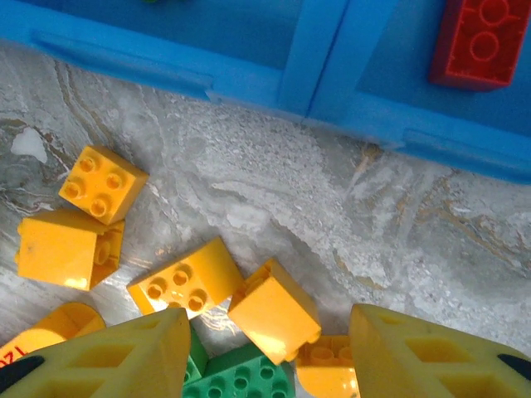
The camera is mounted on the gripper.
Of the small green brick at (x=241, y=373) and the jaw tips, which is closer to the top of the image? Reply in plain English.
The jaw tips are nearer the top of the image than the small green brick at (x=241, y=373).
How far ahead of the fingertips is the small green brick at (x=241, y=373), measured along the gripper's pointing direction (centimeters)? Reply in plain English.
Looking down the gripper's axis, the fingertips are behind the small green brick at (x=241, y=373) by 5.3 centimeters.
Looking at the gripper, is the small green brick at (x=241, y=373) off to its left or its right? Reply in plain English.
From the hand's current position, the small green brick at (x=241, y=373) is to the left.
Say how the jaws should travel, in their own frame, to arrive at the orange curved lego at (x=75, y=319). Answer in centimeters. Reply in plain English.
In the end effector's own frame, reaching the orange curved lego at (x=75, y=319) takes a move of 11.3 centimeters to the left, 7.2 centimeters down and 7.1 centimeters forward.
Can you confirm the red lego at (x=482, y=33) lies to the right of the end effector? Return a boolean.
True
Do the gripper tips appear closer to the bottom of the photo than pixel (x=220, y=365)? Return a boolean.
False.
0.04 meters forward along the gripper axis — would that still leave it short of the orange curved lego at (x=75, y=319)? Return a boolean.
True
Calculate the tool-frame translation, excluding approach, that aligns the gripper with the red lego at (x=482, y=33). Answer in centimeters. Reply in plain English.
To line the gripper up with the red lego at (x=482, y=33) in its own frame, it should move 9.8 centimeters to the right and 7.8 centimeters up.
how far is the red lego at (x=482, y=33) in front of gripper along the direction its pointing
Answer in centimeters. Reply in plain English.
The axial distance from the jaws to the red lego at (x=482, y=33) is 9.6 centimeters.
